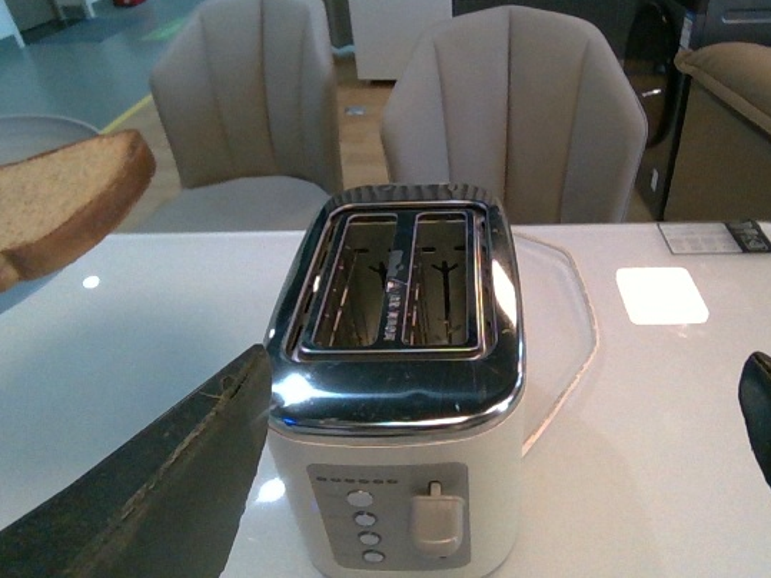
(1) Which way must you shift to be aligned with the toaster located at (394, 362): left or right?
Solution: left
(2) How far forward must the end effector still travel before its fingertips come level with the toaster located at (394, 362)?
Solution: about 155 millimeters
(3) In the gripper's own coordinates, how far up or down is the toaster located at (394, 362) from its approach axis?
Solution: 139 millimeters down
